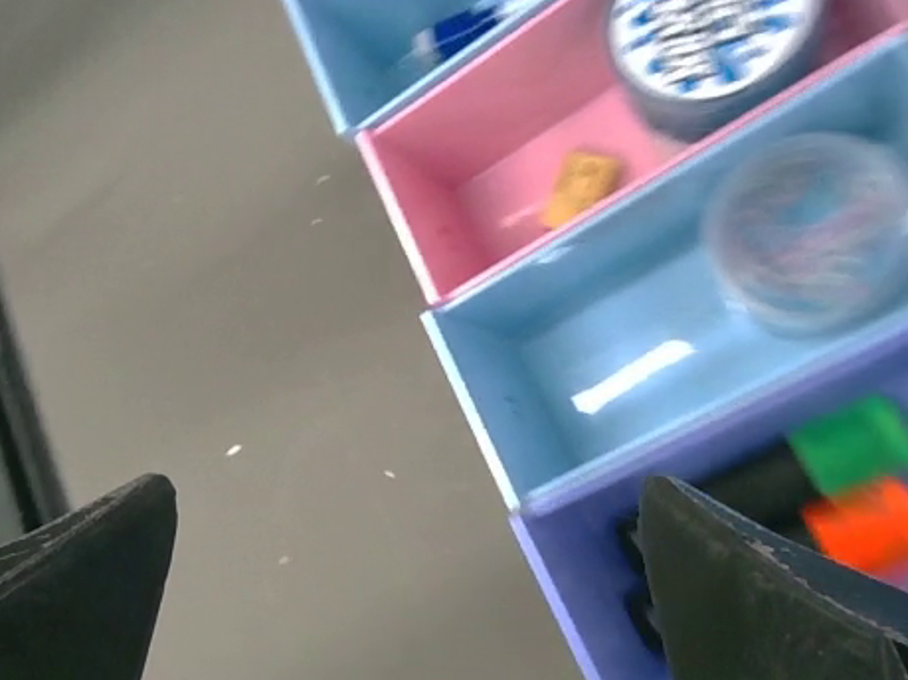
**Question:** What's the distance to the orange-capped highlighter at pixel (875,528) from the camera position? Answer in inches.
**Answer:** 10.3

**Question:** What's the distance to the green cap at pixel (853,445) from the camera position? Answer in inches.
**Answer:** 10.4

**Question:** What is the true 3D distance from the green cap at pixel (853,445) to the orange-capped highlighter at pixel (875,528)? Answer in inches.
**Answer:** 1.2

